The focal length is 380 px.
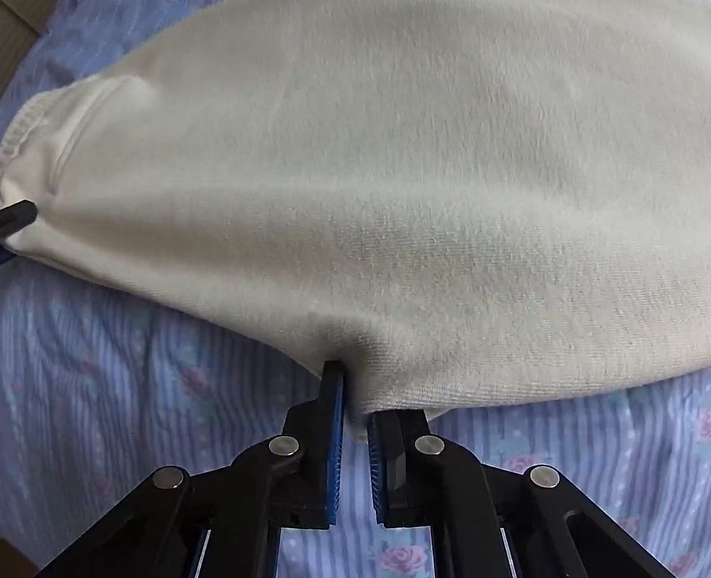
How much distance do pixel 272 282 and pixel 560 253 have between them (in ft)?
0.358

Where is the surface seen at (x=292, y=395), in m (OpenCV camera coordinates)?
(-0.028, 0.048, 0.165)

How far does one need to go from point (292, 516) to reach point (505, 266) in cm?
10.1

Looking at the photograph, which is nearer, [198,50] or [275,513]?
[275,513]

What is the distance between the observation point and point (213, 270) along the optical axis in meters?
0.157

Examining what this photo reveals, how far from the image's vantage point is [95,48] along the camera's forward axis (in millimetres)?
287

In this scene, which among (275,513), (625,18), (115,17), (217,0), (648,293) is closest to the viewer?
(275,513)

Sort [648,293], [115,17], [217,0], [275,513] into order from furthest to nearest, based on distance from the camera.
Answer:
1. [115,17]
2. [217,0]
3. [648,293]
4. [275,513]

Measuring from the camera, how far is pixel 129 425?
19.1 cm

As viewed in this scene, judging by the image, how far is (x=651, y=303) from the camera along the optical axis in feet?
0.362

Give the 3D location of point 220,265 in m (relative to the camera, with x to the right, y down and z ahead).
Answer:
(-0.058, -0.010, 0.156)

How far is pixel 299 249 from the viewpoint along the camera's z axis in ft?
0.471

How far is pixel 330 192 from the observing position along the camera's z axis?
0.148m

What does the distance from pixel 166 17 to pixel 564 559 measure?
0.423m

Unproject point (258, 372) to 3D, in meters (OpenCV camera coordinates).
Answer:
(-0.045, 0.039, 0.170)

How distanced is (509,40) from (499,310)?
0.437 ft

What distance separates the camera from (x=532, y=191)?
131 mm

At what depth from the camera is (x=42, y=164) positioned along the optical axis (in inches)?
7.66

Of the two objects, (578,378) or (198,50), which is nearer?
(578,378)

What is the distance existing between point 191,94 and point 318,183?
122mm

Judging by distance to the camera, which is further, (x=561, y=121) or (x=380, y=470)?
(x=561, y=121)

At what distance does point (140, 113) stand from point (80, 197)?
0.214 feet

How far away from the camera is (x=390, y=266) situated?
0.435 ft
